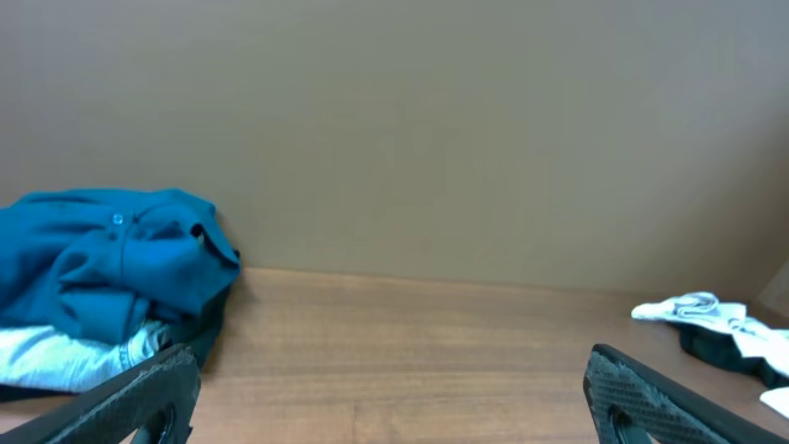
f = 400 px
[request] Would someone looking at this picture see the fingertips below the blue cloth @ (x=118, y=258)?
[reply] yes
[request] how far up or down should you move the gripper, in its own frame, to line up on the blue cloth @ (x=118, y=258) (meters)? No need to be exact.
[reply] down by 0.12
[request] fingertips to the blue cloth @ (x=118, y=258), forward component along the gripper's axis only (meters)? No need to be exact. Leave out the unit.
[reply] 0.25
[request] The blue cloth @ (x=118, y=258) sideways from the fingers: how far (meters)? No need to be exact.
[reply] left by 0.26
